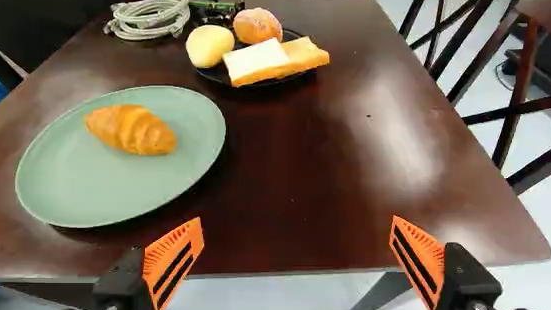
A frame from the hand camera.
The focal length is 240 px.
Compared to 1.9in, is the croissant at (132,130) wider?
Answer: yep
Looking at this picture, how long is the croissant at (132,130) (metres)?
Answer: about 0.111m
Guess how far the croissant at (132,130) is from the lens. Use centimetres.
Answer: about 30.4cm
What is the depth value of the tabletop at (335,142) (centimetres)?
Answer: about 35.3cm
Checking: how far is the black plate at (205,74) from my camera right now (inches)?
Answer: about 17.5in
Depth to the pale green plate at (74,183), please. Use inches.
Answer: about 11.4in
